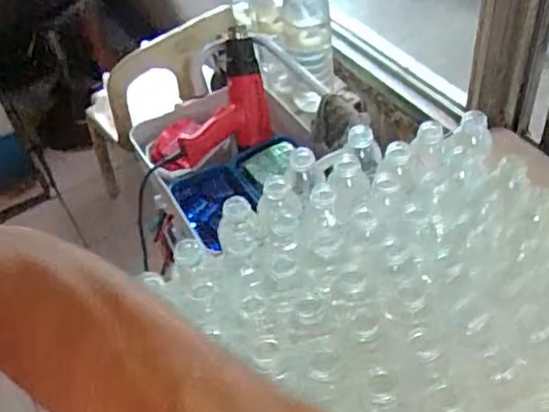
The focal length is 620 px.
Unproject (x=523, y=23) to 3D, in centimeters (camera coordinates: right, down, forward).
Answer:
(38.6, -28.2, 96.9)

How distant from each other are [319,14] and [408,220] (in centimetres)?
57.8

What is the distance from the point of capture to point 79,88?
2.464m

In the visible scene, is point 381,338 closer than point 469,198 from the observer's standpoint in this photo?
Yes

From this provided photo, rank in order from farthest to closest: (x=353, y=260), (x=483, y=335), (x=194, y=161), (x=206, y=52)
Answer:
1. (x=206, y=52)
2. (x=194, y=161)
3. (x=353, y=260)
4. (x=483, y=335)

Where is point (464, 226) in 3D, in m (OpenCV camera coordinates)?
(0.215, 0.024, 0.698)

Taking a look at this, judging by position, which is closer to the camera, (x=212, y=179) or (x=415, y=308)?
(x=415, y=308)

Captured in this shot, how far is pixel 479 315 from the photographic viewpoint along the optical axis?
2.026 ft

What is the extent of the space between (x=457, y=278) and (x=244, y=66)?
0.716 meters

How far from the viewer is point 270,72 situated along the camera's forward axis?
1341mm

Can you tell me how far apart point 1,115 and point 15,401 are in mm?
1017

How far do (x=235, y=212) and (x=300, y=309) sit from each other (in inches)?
6.46

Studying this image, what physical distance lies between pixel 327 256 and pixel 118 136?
3.794 ft

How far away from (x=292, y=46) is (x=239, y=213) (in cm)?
61.9

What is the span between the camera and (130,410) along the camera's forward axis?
0.255m

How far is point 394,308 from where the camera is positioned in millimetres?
628

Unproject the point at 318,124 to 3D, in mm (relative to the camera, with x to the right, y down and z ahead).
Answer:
(76, -140, 1083)

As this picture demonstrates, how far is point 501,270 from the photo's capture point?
0.647m

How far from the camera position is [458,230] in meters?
0.695

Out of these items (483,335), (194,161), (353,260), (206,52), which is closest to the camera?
(483,335)

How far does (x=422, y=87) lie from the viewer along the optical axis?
1233mm

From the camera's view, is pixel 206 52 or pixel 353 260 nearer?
pixel 353 260

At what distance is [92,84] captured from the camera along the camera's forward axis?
2.438m
